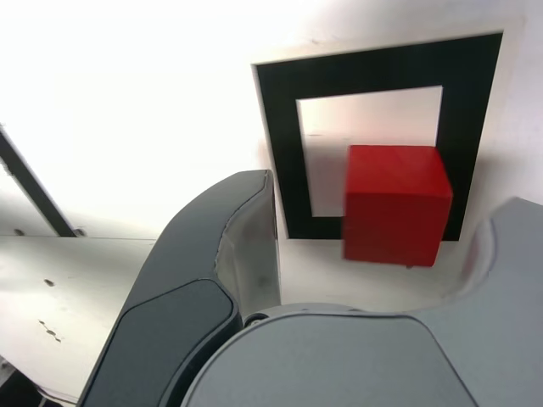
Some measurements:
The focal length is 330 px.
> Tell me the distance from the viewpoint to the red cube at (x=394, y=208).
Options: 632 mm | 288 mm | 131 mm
131 mm
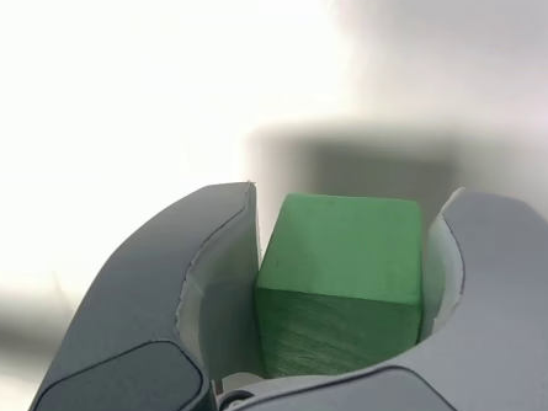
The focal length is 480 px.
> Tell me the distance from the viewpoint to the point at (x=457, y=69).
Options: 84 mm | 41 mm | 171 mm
171 mm
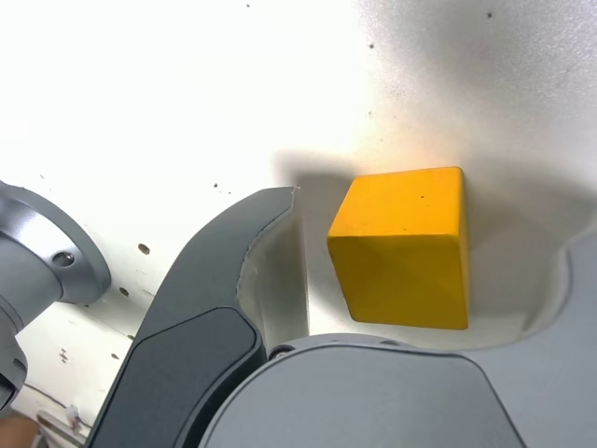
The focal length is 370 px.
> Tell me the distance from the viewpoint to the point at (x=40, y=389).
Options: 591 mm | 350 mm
591 mm
